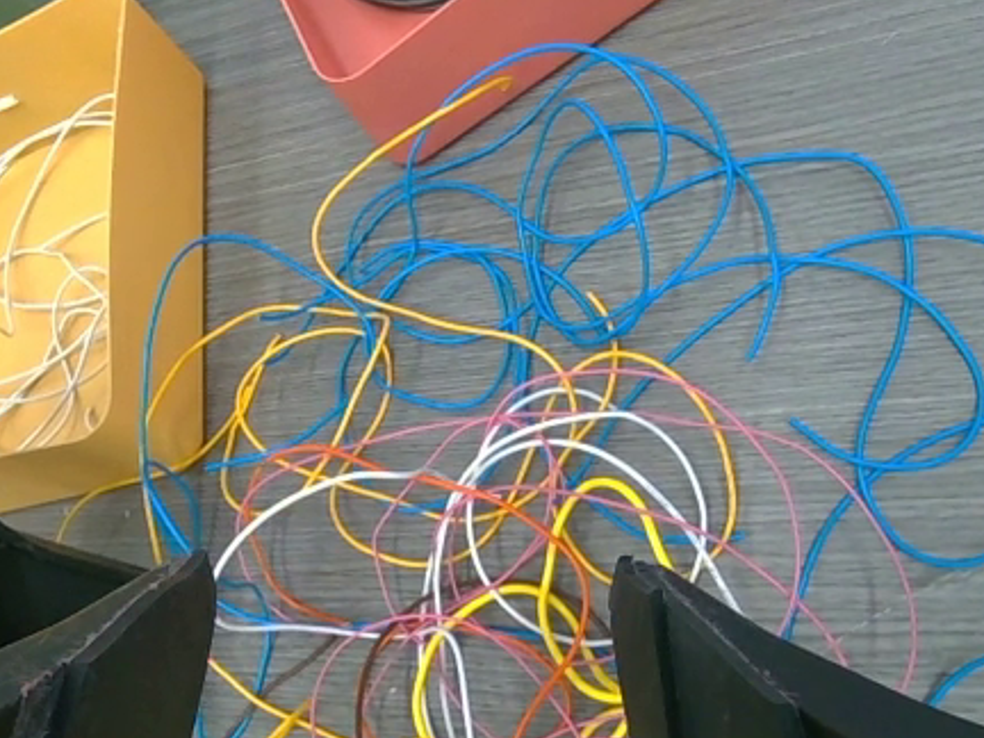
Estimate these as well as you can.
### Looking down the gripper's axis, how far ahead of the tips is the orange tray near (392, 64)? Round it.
Approx. 9 in

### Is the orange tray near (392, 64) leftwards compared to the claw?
Yes

